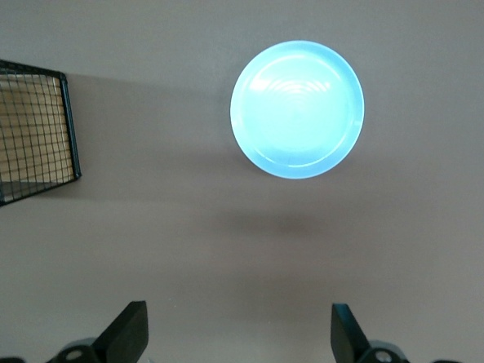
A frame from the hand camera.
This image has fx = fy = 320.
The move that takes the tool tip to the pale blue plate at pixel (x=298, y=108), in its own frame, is 63 mm right, 151 mm up and 304 mm forward.
